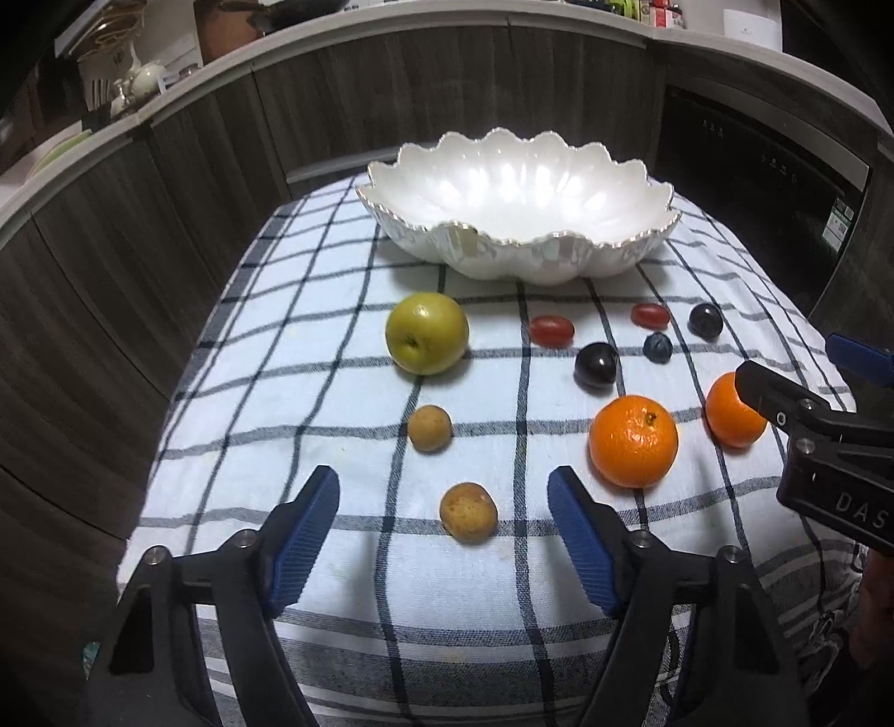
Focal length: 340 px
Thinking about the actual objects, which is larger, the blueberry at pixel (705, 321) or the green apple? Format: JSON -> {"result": "green apple"}
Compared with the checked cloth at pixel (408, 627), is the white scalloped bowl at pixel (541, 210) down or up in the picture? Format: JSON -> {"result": "up"}
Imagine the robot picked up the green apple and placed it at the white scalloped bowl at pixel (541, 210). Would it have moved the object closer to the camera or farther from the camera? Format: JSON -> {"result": "farther"}
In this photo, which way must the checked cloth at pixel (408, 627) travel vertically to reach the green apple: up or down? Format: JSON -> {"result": "up"}
